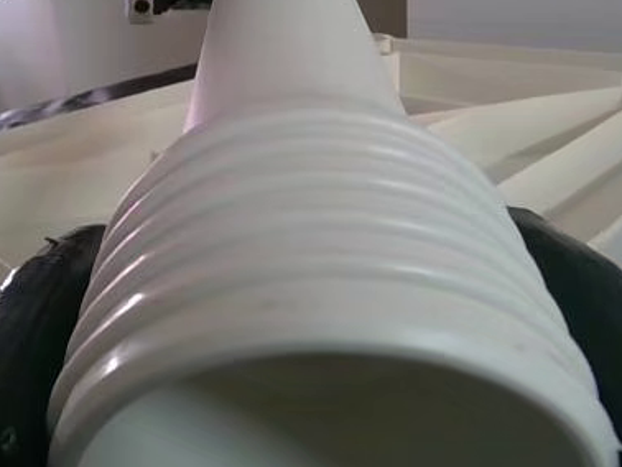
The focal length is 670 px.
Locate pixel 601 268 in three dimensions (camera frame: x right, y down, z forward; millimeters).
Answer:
(30, 4, 73)

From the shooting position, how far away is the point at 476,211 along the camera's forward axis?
6.6 centimetres

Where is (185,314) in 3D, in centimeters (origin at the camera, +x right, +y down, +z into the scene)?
(-1.1, 0.7, 5.6)

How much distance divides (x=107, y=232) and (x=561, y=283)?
0.048 metres

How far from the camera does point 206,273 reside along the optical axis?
58 mm

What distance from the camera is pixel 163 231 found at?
0.201 feet

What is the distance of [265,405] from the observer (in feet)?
0.245

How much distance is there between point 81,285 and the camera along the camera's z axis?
2.77 inches

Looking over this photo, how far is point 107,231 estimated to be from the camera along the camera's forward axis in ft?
0.231

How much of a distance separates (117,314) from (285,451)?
2.8cm

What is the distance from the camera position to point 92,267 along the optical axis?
67 millimetres

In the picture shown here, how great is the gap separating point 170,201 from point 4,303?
22mm

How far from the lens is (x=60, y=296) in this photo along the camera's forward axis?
0.222 ft

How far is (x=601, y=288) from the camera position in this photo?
0.071m

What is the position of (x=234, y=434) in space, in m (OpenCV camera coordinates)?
(-0.008, 0.022, 0.073)
